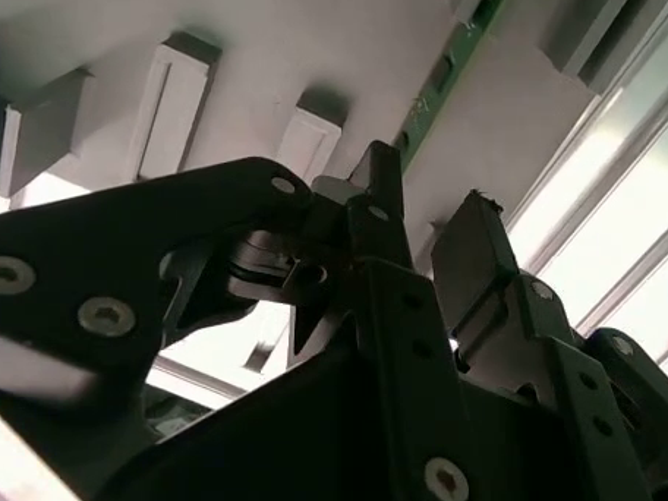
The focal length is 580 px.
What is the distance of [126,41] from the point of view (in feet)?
0.652

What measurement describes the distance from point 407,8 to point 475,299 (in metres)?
0.102

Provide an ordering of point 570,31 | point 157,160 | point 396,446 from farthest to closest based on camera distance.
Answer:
1. point 157,160
2. point 570,31
3. point 396,446

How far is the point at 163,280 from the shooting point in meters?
0.086

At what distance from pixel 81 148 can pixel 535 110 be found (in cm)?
16.7

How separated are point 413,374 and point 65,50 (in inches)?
7.23

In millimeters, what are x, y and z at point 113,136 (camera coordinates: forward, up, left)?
(219, 42, 81)

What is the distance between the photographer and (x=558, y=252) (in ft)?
0.763

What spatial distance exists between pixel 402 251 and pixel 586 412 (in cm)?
4.3

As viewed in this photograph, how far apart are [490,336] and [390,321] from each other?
44mm

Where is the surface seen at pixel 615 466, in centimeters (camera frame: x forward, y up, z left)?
(7.7, -3.0, -3.9)

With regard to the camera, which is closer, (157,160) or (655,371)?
(655,371)

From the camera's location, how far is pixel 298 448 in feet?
0.233

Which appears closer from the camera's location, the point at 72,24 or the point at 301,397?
the point at 301,397

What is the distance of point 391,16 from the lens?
7.17 inches

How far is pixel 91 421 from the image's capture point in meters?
0.071

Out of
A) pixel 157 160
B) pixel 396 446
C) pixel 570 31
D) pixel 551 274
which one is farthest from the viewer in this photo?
pixel 551 274

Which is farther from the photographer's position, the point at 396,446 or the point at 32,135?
the point at 32,135

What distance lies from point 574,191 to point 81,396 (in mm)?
195

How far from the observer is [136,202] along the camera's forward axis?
9.3 centimetres

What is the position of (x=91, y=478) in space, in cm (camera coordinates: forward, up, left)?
(6.6, -2.5, 2.6)

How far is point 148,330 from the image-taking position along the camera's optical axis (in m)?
0.074

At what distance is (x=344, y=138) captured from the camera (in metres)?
0.207
